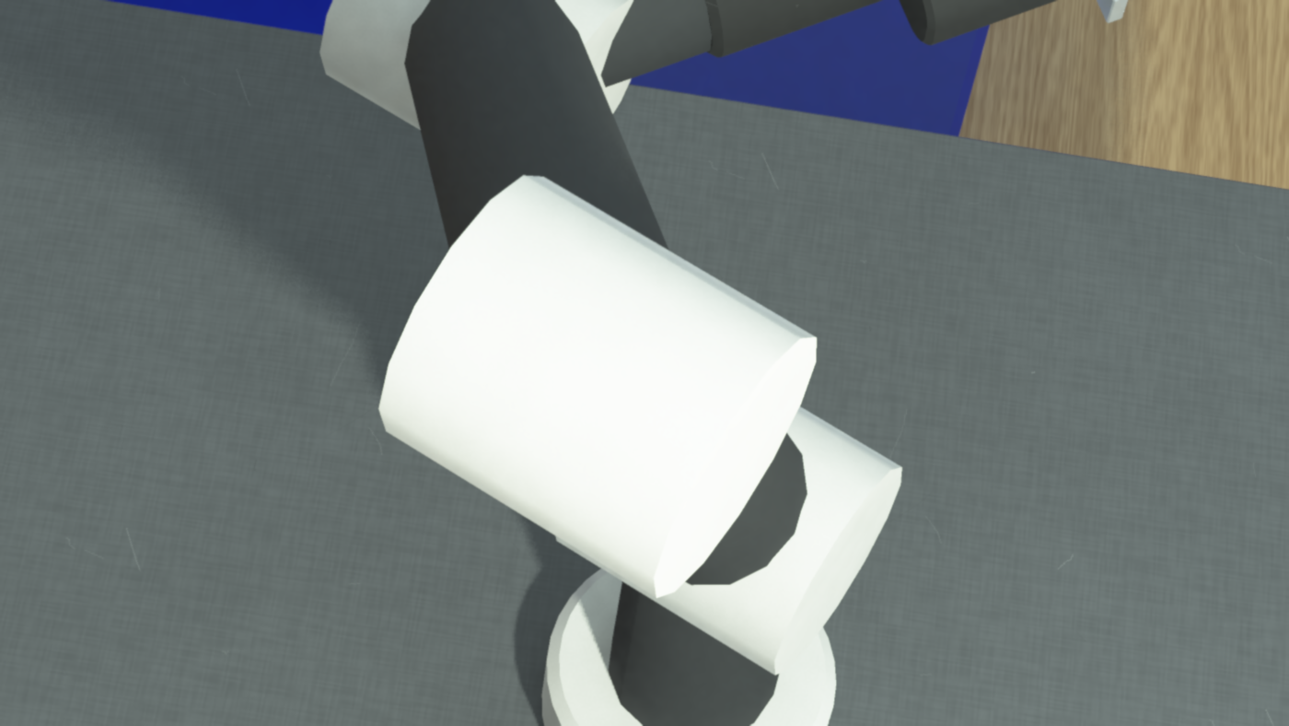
How far off is the spot at pixel (0, 310) from the spot at pixel (624, 368) (cm)?
51
depth of the spot at pixel (617, 116)
Give it in cm.
141
What's the distance from my viewpoint to the spot at pixel (765, 707) (cm)?
124
Which object lies further away from the lens, the spot at pixel (624, 368) or the spot at pixel (841, 611)?
spot at pixel (841, 611)
How far away from the viewer does the spot at pixel (673, 662) sit (cm)?
119
